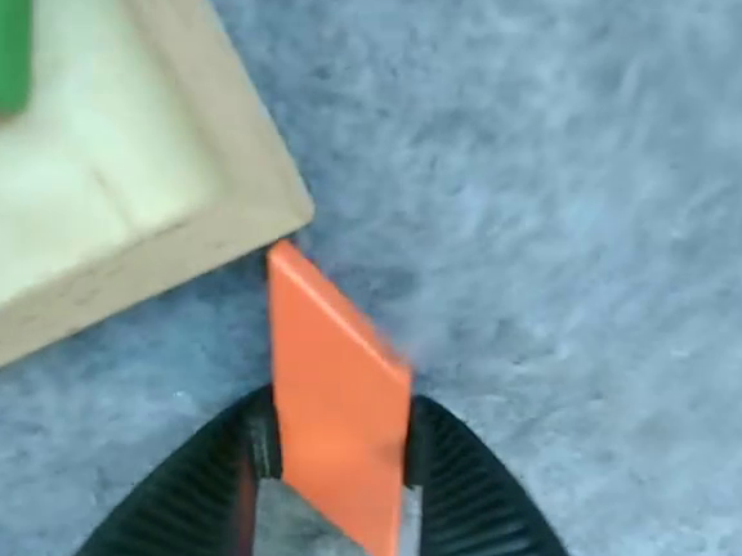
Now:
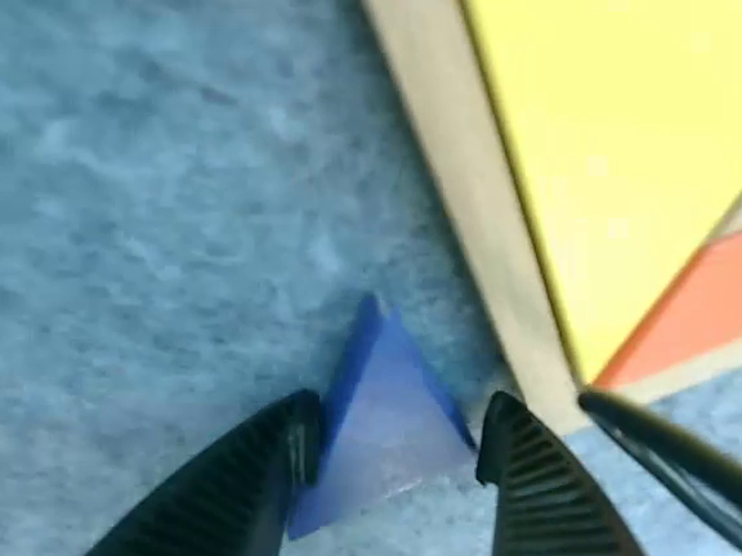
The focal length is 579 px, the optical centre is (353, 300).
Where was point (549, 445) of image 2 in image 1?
on the gripper
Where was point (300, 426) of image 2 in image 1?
on the gripper
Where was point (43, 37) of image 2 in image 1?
out of view
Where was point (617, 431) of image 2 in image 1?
on the gripper
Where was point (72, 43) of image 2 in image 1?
out of view
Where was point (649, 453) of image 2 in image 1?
on the gripper
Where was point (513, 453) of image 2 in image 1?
on the gripper
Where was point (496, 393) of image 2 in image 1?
on the gripper
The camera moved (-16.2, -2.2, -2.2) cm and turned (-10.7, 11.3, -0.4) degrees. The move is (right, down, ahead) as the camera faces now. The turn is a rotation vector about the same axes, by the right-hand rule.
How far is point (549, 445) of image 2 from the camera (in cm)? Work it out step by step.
In image 1: it moves with the camera, so can't triangulate
Depth by eye ≈ 10.1 cm
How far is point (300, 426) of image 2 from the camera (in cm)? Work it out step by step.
In image 1: it moves with the camera, so can't triangulate
Depth by eye ≈ 10.7 cm
